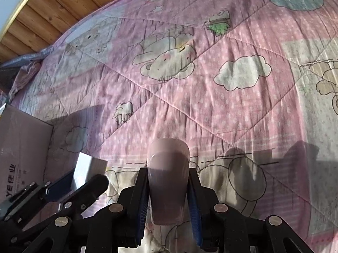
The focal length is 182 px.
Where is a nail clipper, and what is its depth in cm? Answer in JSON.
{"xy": [167, 184], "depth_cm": 10.0}
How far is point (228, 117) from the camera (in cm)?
17.8
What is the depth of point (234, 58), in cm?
19.8
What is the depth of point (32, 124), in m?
0.285
